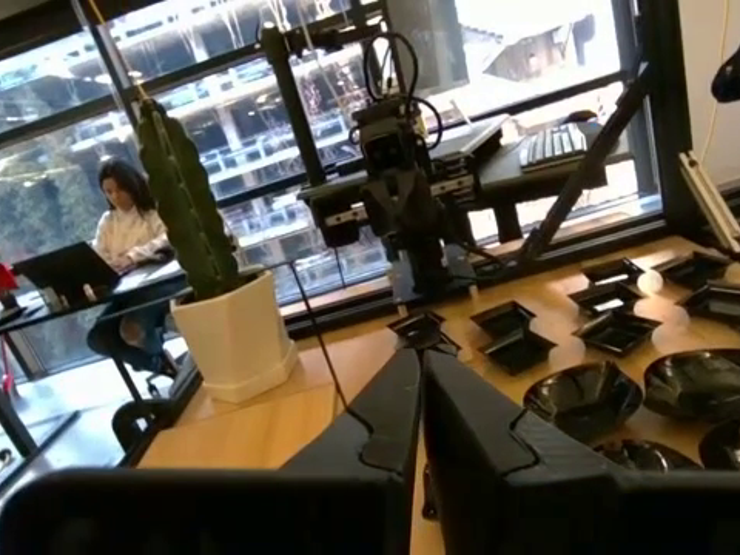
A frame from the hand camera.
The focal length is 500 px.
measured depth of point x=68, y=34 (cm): 291
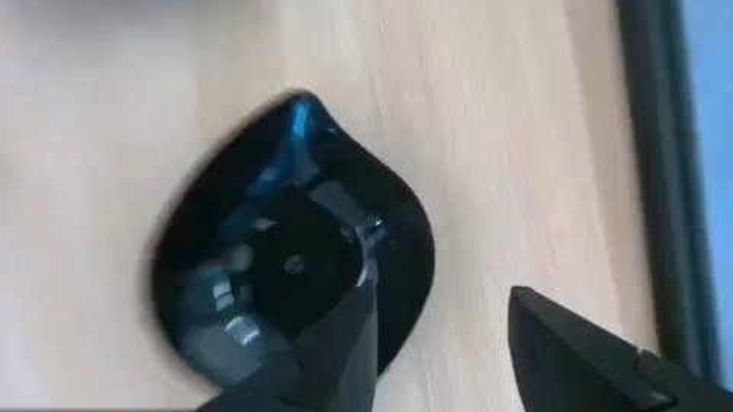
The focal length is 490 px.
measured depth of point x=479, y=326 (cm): 20
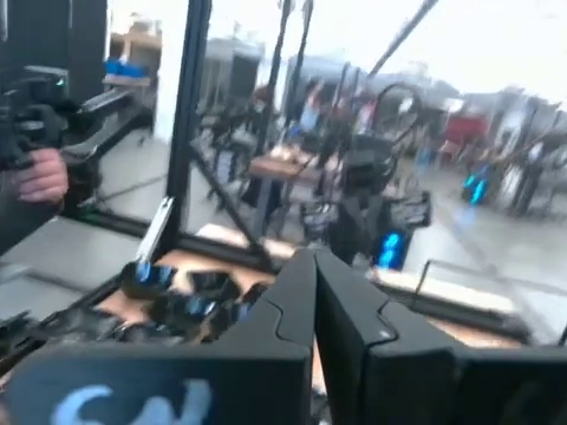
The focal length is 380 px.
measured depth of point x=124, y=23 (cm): 362
